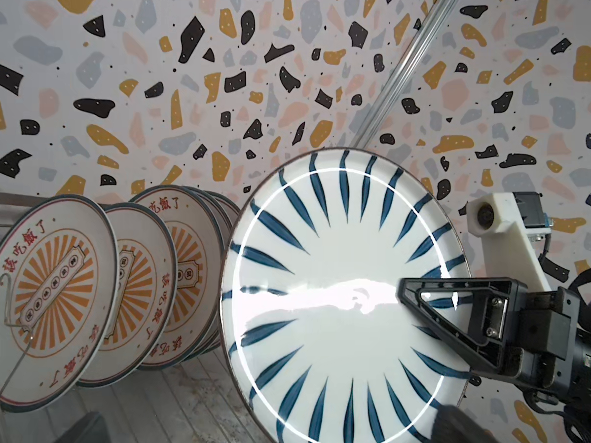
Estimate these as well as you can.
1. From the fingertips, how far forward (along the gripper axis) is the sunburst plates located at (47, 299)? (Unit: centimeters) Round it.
19 cm in the pointing direction.
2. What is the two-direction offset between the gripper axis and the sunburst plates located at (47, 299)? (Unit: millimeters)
Shift 203 mm to the left and 94 mm down.
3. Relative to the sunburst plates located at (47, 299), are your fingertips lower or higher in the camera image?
In the camera image, the fingertips appear lower than the sunburst plates located at (47, 299).
